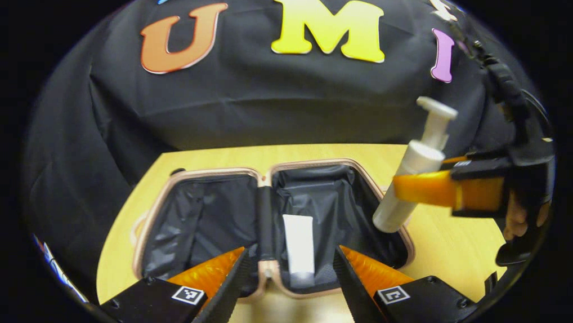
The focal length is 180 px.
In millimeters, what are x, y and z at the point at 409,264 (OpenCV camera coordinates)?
(186, 172, 181)

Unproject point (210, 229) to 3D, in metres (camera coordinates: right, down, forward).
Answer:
(-0.133, 0.128, 0.270)

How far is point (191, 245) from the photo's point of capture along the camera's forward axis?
0.234 m

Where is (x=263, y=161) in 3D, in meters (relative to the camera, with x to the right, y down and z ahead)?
(-0.070, -0.001, 0.534)

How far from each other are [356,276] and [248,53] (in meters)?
0.560

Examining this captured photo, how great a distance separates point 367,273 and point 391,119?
631mm

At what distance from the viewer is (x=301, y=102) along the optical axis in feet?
1.687

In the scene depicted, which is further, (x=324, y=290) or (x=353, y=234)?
(x=353, y=234)

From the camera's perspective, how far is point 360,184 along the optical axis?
14.79 inches

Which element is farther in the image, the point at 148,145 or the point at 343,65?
the point at 148,145

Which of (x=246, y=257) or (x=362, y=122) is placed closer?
(x=246, y=257)

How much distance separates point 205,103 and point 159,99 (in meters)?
0.181

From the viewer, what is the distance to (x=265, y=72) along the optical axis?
0.452 meters

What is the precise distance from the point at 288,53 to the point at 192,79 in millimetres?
290

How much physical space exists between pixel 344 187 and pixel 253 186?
21.3 centimetres

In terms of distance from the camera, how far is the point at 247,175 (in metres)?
0.387

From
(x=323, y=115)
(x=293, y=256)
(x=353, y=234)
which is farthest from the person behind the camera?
(x=323, y=115)

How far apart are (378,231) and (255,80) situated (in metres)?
0.520

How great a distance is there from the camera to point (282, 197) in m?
0.381

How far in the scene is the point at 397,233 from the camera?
23.6 cm

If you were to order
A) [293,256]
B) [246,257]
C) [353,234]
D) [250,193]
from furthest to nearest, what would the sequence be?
[250,193], [353,234], [293,256], [246,257]

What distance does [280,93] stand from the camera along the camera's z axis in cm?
49.2

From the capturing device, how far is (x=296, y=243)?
0.272m
